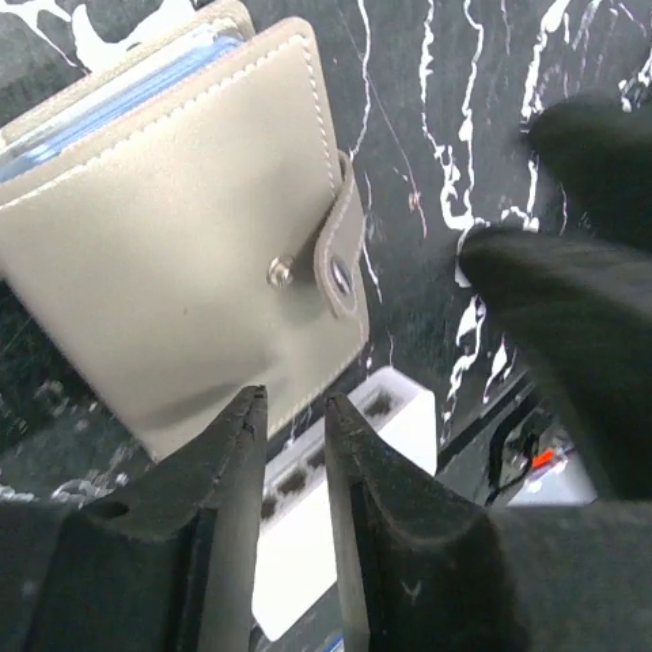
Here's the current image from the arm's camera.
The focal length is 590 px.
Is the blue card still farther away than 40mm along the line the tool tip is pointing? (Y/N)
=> N
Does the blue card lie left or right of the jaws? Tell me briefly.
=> The blue card? left.
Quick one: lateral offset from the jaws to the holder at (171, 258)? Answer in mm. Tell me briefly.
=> 25mm to the left, approximately.
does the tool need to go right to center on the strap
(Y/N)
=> Y
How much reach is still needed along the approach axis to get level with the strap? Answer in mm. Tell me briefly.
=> 27mm more.
